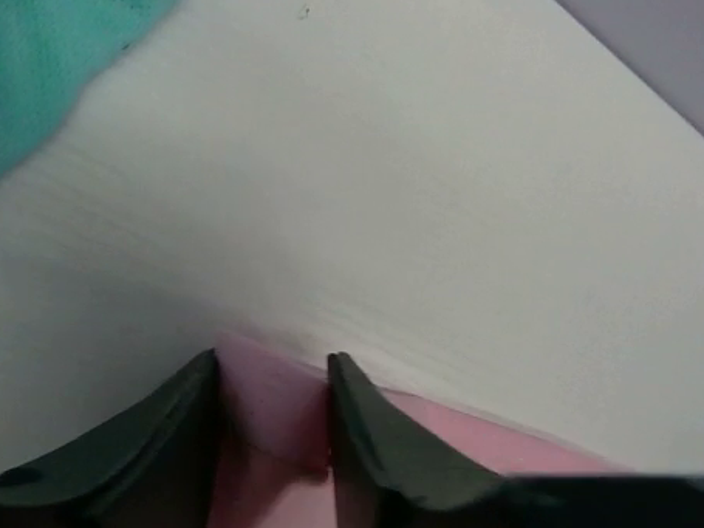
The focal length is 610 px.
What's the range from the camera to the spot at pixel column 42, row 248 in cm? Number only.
13.1
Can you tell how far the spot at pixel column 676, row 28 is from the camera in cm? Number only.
20.0
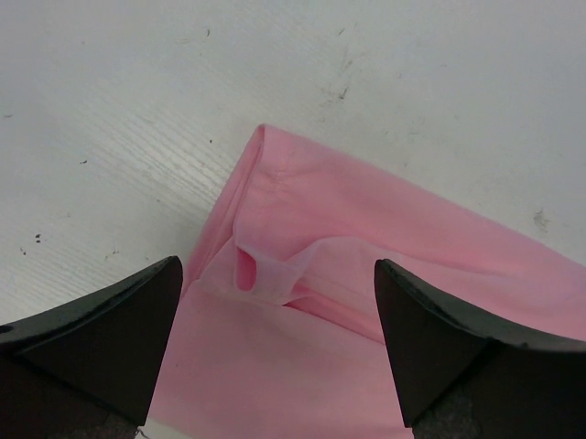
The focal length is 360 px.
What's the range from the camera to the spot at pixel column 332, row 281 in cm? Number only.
24.0
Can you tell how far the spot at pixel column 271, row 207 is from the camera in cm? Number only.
23.7
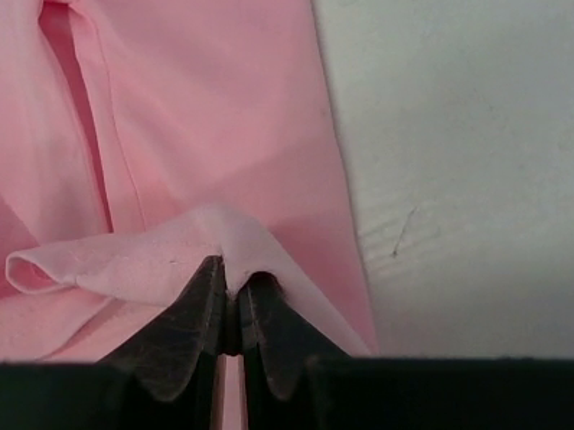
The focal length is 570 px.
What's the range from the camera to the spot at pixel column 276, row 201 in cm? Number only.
23.9
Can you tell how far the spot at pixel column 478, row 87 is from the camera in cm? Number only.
23.1
